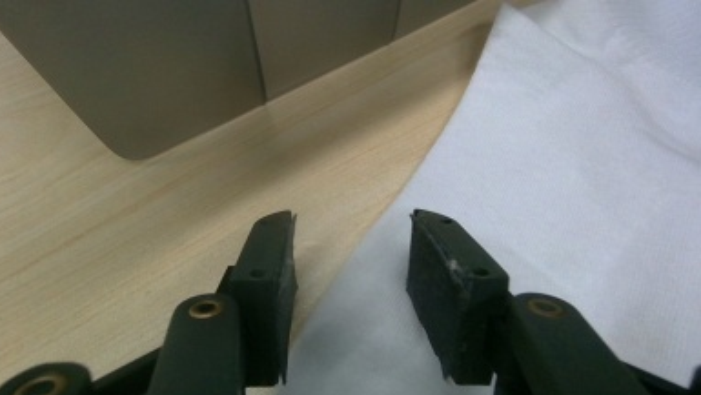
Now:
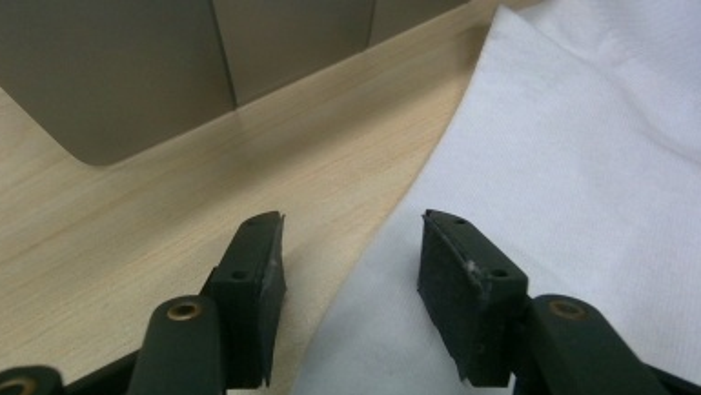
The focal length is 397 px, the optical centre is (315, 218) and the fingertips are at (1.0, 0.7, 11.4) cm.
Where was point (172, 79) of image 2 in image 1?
[207, 74]
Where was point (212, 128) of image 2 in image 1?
[243, 122]
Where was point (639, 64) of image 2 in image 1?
[648, 62]
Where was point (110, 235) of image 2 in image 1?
[149, 226]
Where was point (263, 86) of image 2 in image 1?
[292, 80]
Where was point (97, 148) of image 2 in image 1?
[135, 142]
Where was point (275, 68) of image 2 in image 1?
[304, 62]
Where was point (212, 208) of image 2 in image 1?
[245, 199]
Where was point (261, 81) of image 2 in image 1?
[290, 75]
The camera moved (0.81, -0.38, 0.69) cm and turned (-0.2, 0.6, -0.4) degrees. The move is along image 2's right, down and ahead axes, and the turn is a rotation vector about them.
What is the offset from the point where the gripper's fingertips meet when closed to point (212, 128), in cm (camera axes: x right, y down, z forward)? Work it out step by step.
Same point in image 1: (243, 122)
Lens distortion: small
Corrected for the turn = (243, 122) rotated by (0.2, -0.6, 0.4) degrees = (239, 120)
Shift in x = 239 - 212 = 27 px
Pixels from centre = 239 - 315 = -76 px
Depth = (focal length * move right - pixels from centre * move ahead) / shift = (397 * 0.81 - (-76) * 0.69) / 27 = (321.57 - (-52.44)) / 27 = 374.01 / 27 = 13.9 cm
Right of the camera = (x - centre x) * depth / focal length = (212 - 315) * 13.9 / 397 = -3.6 cm
Down from the camera = (y - centre y) * depth / focal length = (128 - 218) * 13.9 / 397 = -3.2 cm
From the fingertips = (right, down, depth) - fingertips = (-3.6, -3.2, 13.9) - (1.0, 0.7, 11.4) = (-4.6, -3.9, 2.5) cm
Would the fingertips close on that exact spot? no
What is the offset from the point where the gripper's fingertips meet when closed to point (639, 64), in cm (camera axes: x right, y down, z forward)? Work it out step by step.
Same point in image 1: (648, 62)
Lens distortion: small
Corrected for the turn = (648, 62) rotated by (0.2, -0.6, 0.4) degrees = (642, 64)
Shift in x = 642 - 639 = 3 px, too small to triangulate
Estimated depth ~ 15.7 cm
Right of the camera ~ 13.0 cm
Down from the camera ~ -6.1 cm
From the fingertips = (right, down, depth) - fingertips = (13.0, -6.1, 15.7) - (1.0, 0.7, 11.4) = (12.0, -6.8, 4.3) cm
Would the fingertips close on that exact spot? no
